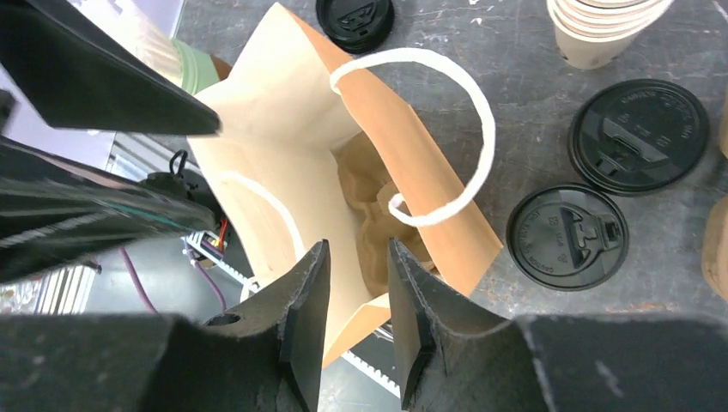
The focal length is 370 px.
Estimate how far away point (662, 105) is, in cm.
27.0
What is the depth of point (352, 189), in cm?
42.4
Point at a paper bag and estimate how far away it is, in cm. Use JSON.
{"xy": [292, 124], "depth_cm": 32.3}
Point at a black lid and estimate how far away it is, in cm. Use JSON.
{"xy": [640, 126], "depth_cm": 27.6}
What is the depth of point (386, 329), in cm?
48.4
